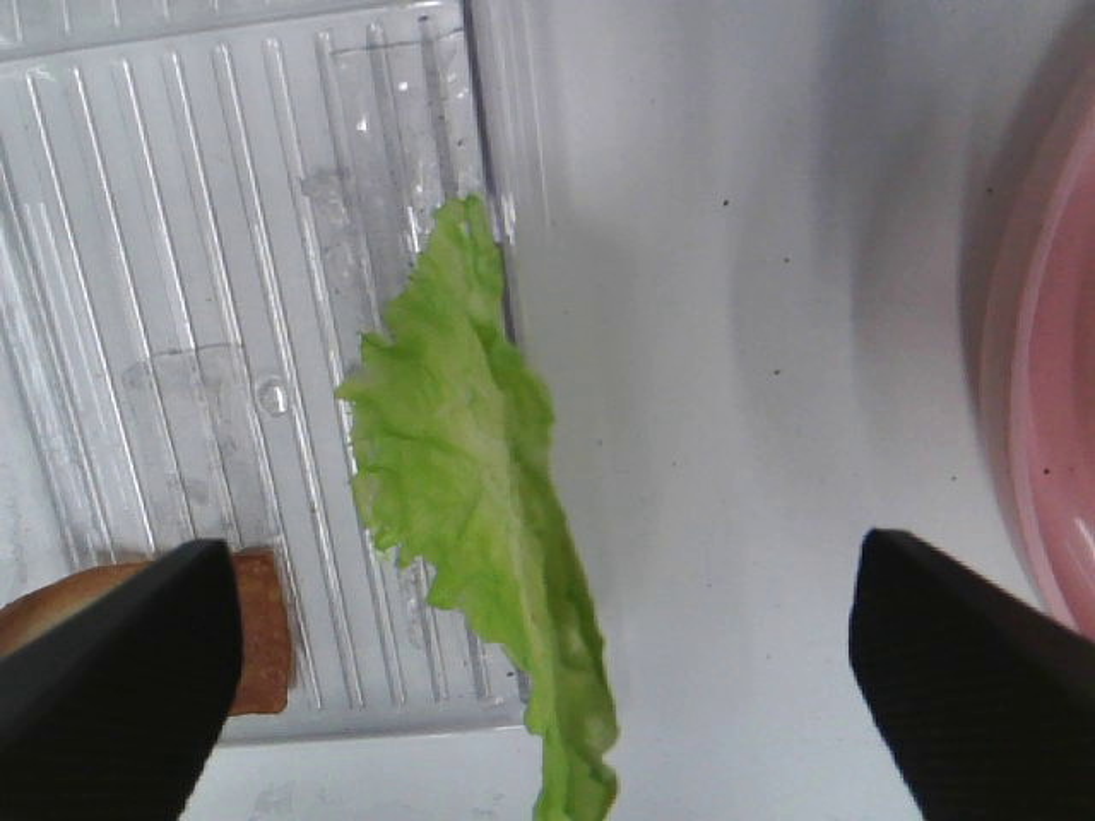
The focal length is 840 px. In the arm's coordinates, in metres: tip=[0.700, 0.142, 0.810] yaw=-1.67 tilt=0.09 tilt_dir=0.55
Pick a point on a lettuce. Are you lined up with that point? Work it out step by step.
Lettuce: at (454, 491)
Where the gripper would land: (557, 411)
Gap right in the picture ≈ -0.022 m
Gap up in the picture ≈ -0.013 m
Picture right, in the arm's axes = (cos(yaw), sin(yaw)) = (cos(-1.67), sin(-1.67)) = (-0.099, -0.995)
Picture up, in the arm's axes = (-sin(yaw), cos(yaw)) = (0.995, -0.099)
Move = gap right × picture right + gap up × picture up = -0.022 × (-0.099, -0.995) + (-0.013) × (0.995, -0.099) = (-0.011, 0.023) m
Goal = tip + move = (0.700, 0.142) + (-0.011, 0.023) = (0.689, 0.165) m
Length of the move = √((-0.011)² + 0.023²) = 0.025 m
Lined up (within 0.02 m)? 0.025 ≥ 0.02, so no
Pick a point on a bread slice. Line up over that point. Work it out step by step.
Bread slice: at (43, 608)
Where the gripper would land: (557, 411)
Gap right in the picture ≈ -0.118 m
Gap up in the picture ≈ -0.048 m
Picture right, in the arm's axes = (cos(yaw), sin(yaw)) = (cos(-1.67), sin(-1.67)) = (-0.099, -0.995)
Picture up, in the arm's axes = (-sin(yaw), cos(yaw)) = (0.995, -0.099)
Move = gap right × picture right + gap up × picture up = -0.118 × (-0.099, -0.995) + (-0.048) × (0.995, -0.099) = (-0.036, 0.122) m
Goal = tip + move = (0.700, 0.142) + (-0.036, 0.122) = (0.664, 0.264) m
Length of the move = √((-0.036)² + 0.122²) = 0.127 m
Lined up already (within 0.02 m)? 0.127 ≥ 0.02, so no
